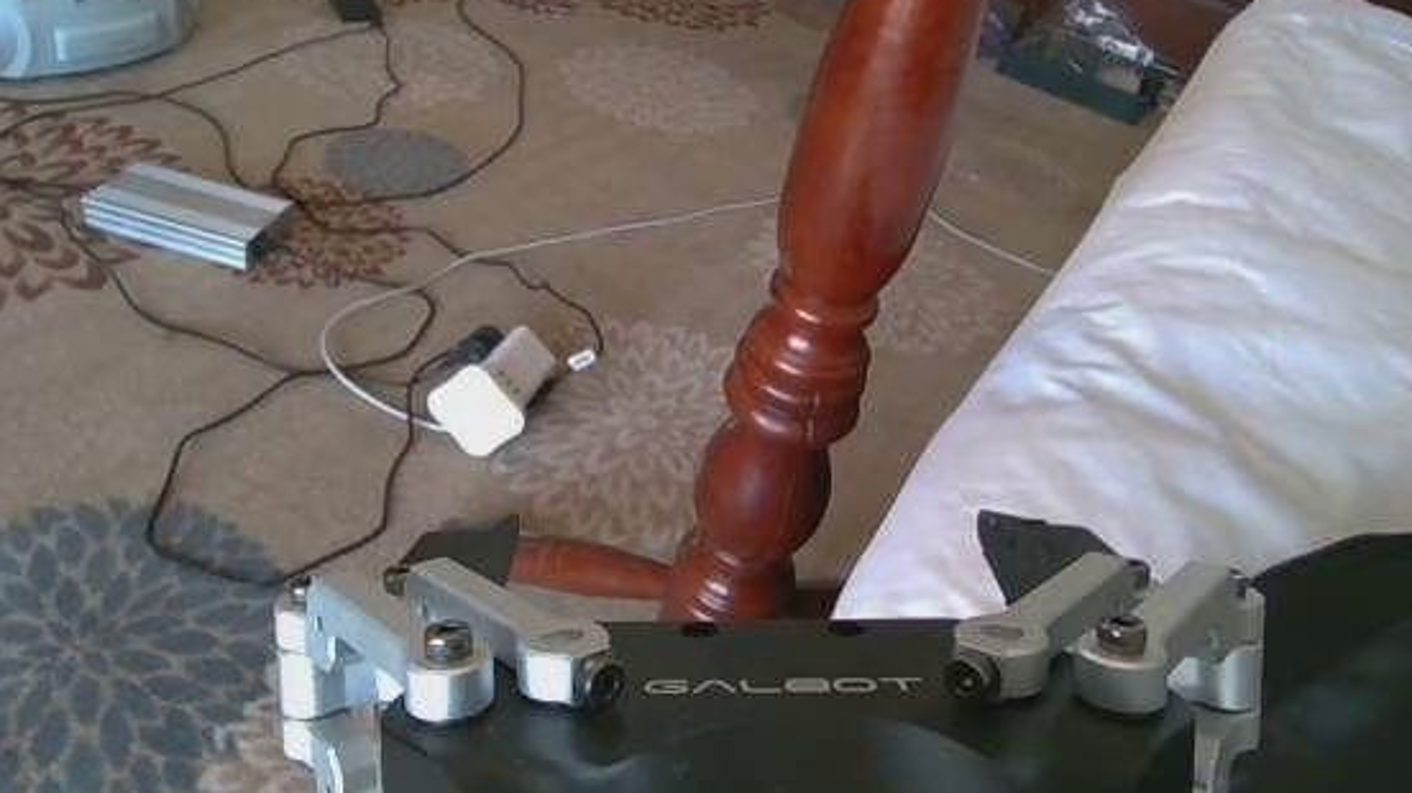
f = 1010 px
The estimated width of the white plug is 4 inches.
The nearer to the camera, of the white plug and the bed, is the bed.
Between the red-brown pole and the silver power brick, the nearer to the camera turns out to be the red-brown pole.
